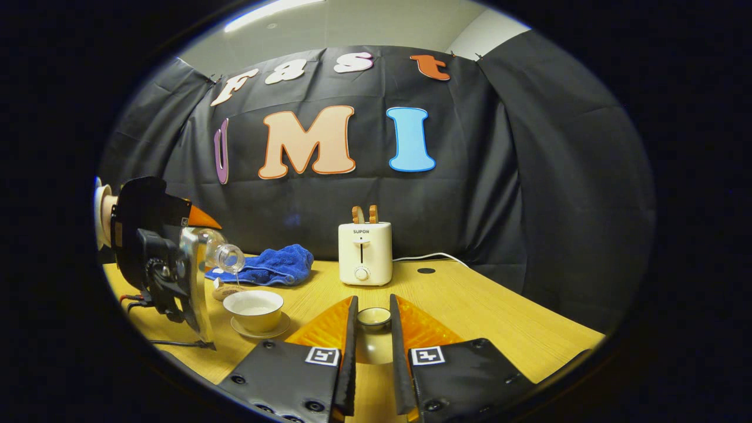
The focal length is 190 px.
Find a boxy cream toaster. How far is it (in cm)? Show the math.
Location: (364, 237)
Edges: (338, 245), (391, 245)
Apparent size = 391 - 338 = 53 px
Physical size ~ 13.0 cm
Distance = focal length * physical size / apparent size = 190 * 13.0 / 53 = 46.6 cm
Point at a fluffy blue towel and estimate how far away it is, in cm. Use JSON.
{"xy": [280, 266], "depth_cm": 43.7}
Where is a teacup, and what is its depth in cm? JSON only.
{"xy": [254, 306], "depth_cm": 20.4}
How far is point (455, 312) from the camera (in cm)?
27.3
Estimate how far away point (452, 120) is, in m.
0.66
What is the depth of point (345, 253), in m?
0.45
